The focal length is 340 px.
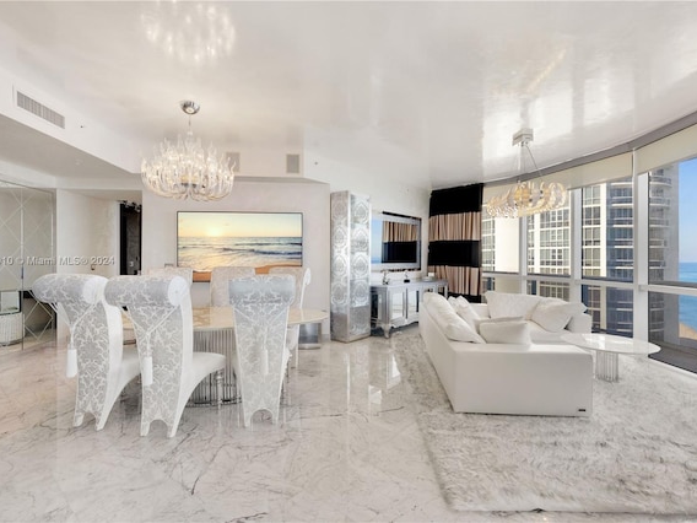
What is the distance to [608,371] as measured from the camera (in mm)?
3376

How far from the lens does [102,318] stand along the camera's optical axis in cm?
232

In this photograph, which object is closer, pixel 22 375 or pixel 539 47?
pixel 539 47

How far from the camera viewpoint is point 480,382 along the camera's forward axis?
8.47 feet

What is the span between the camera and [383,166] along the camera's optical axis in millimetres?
5224

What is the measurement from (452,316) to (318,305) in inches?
89.0

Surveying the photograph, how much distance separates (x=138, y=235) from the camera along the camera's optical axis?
6560 mm

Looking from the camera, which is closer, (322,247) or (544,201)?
(544,201)

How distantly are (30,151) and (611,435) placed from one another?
5.80 meters

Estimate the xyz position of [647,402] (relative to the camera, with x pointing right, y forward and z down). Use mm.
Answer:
(2544, 2874, 1196)

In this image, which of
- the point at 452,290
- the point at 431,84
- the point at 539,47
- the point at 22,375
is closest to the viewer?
the point at 539,47

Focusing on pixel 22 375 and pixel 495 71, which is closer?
pixel 495 71

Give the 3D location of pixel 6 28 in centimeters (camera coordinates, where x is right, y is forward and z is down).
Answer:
(-216, 216, -147)

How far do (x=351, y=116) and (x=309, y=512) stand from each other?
10.5 feet

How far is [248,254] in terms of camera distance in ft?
15.8

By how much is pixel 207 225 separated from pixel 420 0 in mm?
3815

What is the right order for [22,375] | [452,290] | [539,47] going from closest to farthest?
1. [539,47]
2. [22,375]
3. [452,290]

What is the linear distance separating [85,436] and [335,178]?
13.0 feet

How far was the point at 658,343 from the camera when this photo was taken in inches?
166

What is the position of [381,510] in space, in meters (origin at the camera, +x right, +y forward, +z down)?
(0.16, 1.66, 1.21)

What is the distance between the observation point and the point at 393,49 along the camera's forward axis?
2.32 m

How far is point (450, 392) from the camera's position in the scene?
274cm

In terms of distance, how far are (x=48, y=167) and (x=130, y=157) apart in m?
1.00
